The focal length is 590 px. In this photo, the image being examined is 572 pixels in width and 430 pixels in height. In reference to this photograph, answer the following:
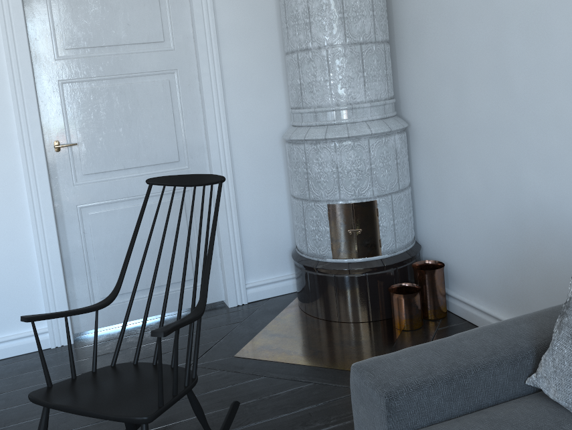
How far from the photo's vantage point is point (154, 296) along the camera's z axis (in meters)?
3.64

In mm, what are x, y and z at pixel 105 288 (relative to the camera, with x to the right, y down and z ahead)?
(-1068, 430, 3521)

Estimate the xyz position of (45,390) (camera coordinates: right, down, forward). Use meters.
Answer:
(-0.82, 0.60, 2.07)

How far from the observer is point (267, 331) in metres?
3.32

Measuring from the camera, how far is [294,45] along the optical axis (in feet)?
10.4

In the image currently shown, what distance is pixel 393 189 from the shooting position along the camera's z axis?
3.25 metres

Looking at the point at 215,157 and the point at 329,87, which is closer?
the point at 329,87

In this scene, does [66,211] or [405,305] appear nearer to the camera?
[405,305]

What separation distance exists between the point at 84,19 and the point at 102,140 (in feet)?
2.29

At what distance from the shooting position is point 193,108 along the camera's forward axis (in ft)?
11.5

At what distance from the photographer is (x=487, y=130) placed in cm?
278

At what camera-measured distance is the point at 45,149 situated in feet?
10.7

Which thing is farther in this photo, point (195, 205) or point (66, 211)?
point (195, 205)

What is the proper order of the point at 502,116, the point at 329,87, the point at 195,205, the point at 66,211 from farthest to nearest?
the point at 195,205
the point at 66,211
the point at 329,87
the point at 502,116

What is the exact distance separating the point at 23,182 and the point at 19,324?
797 mm

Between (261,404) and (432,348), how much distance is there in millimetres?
1007

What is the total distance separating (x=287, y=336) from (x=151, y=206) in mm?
1110

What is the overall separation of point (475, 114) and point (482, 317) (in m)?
1.03

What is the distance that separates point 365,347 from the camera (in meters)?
3.02

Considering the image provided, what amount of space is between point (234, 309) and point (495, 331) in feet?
6.65

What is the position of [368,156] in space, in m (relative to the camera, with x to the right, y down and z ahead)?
(0.44, -0.31, 3.15)

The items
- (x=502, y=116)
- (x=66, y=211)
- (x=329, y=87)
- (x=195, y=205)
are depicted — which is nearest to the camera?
(x=502, y=116)

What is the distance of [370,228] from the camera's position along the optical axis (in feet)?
10.6
